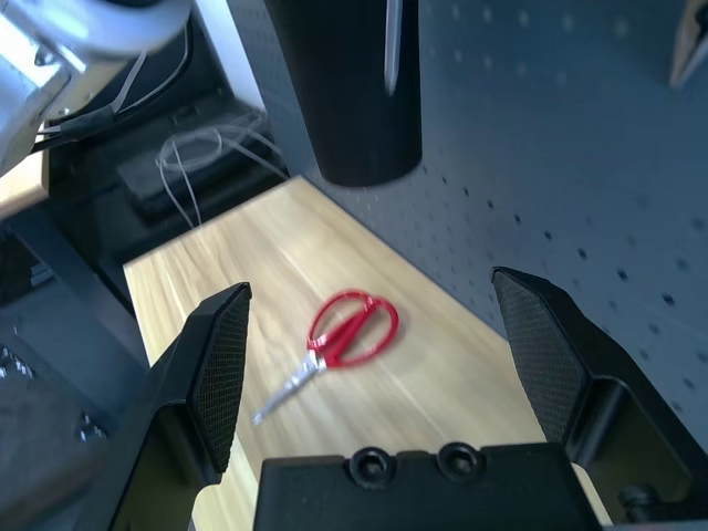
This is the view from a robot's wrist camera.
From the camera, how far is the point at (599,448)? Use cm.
8.7 cm.
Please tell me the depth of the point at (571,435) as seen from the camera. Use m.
0.089 m.
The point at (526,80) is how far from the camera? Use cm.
23.2 cm.
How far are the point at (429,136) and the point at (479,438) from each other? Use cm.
24.1 cm.
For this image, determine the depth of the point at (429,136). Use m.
0.335 m.
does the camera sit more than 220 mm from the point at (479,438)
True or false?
True.
